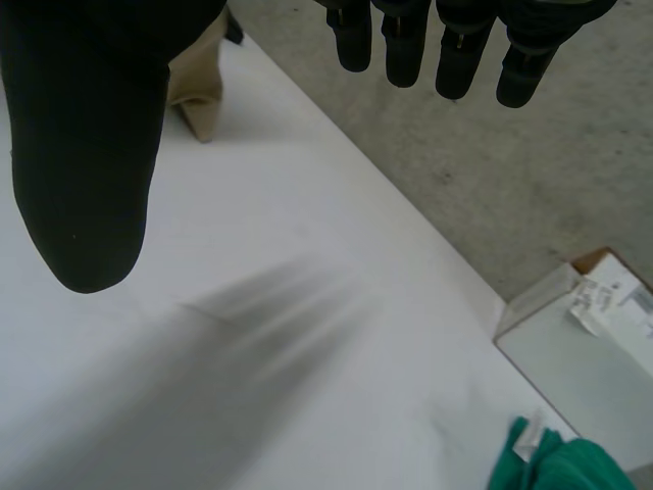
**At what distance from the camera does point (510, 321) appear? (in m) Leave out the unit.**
0.540

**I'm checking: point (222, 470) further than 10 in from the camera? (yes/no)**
no

